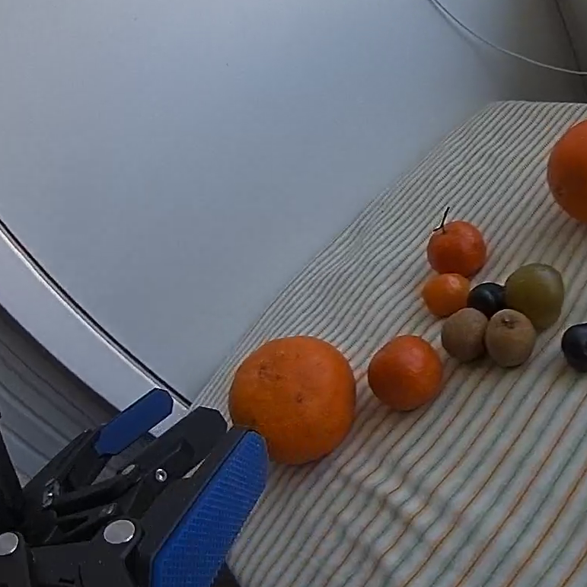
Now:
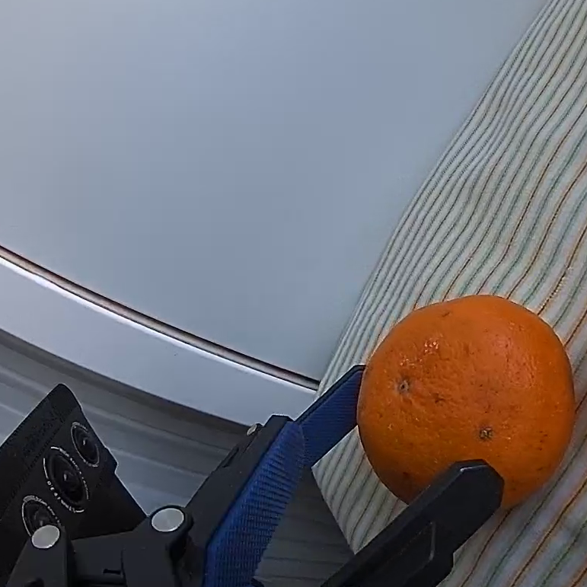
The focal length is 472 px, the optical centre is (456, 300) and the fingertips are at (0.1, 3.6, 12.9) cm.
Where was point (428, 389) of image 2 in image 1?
[274, 372]
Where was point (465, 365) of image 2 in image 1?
[295, 363]
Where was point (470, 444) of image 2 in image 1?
[290, 403]
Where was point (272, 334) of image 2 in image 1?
[162, 351]
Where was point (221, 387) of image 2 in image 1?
[105, 370]
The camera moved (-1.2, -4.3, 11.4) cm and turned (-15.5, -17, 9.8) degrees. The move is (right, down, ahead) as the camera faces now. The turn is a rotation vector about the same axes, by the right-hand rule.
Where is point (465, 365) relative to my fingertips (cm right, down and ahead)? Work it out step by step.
Same point in image 1: (295, 363)
Lens distortion: small
With the camera's turn undone = (295, 363) rotated by (15.5, 17, -9.8) degrees = (443, 248)
Disparity in y = 248 − 365 = -117 px
Pixels from centre = 248 − 300 = -52 px
Depth = (focal length × move down − pixels from centre × move ahead) ÷ disparity = (472 × (-4.3) − (-52) × 11.4) ÷ (-117) = (-2029.6 − (-592.8)) ÷ (-117) = -1436.8 ÷ (-117) = 12.3 cm
Right of the camera = (x − centre x) × depth ÷ focal length = (465 − 456) × 12.3 ÷ 472 = 0.2 cm
Down from the camera = (y − centre y) × depth ÷ focal length = (365 − 300) × 12.3 ÷ 472 = 1.7 cm
From the fingertips = (right, down, depth) − fingertips = (0.2, 1.7, 12.3) − (0.1, 3.6, 12.9) = (0.1, -1.9, -0.6) cm
Would closing now pinch that exact spot? no
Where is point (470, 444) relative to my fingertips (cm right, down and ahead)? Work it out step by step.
Same point in image 1: (290, 403)
Lens distortion: large, but it mostly cancels out here
With the camera's turn undone = (290, 403) rotated by (15.5, 17, -9.8) degrees = (446, 285)
Disparity in y = 285 − 444 = -159 px
Pixels from centre = 285 − 300 = -15 px
Depth = (focal length × move down − pixels from centre × move ahead) ÷ disparity = (472 × (-4.3) − (-15) × 11.4) ÷ (-159) = (-2029.6 − (-171)) ÷ (-159) = -1858.6 ÷ (-159) = 11.7 cm
Right of the camera = (x − centre x) × depth ÷ focal length = (470 − 456) × 11.7 ÷ 472 = 0.3 cm
Down from the camera = (y − centre y) × depth ÷ focal length = (444 − 300) × 11.7 ÷ 472 = 3.6 cm
From the fingertips = (right, down, depth) − fingertips = (0.3, 3.6, 11.7) − (0.1, 3.6, 12.9) = (0.2, 0.0, -1.2) cm
Would closing now pinch that exact spot? yes
